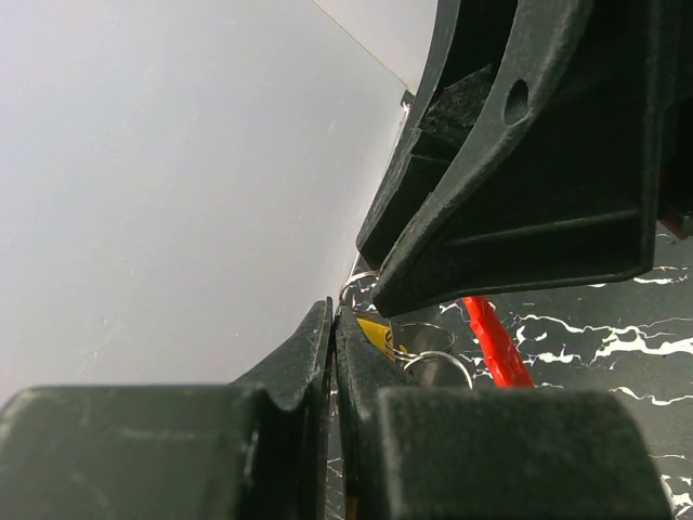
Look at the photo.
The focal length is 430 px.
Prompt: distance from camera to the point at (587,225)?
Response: 11.7 cm

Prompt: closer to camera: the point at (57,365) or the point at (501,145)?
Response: the point at (501,145)

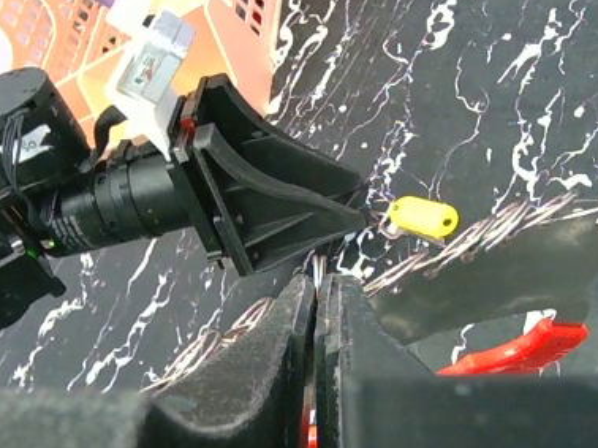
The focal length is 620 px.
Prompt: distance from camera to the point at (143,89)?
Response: 34.0 cm

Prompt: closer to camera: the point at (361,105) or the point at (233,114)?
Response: the point at (233,114)

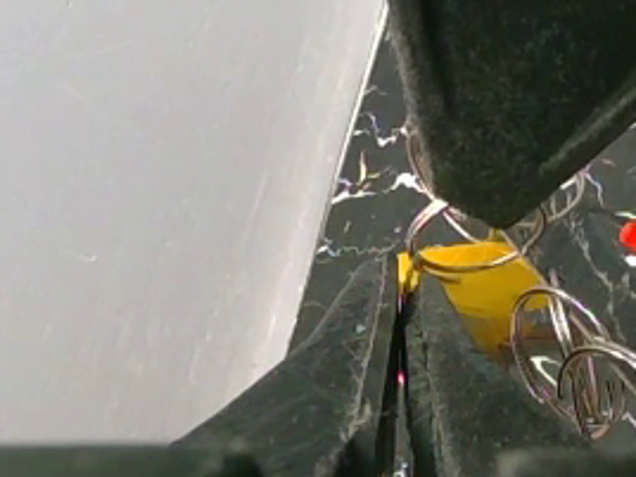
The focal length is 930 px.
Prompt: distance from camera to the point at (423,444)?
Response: 8.1 cm

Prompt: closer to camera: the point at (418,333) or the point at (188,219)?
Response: the point at (418,333)

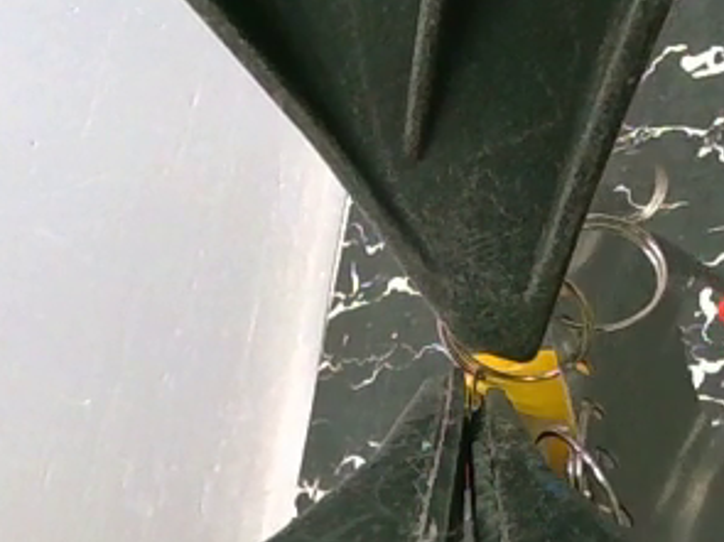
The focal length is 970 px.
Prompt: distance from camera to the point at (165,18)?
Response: 62.9 cm

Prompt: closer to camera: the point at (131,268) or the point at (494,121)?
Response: the point at (494,121)

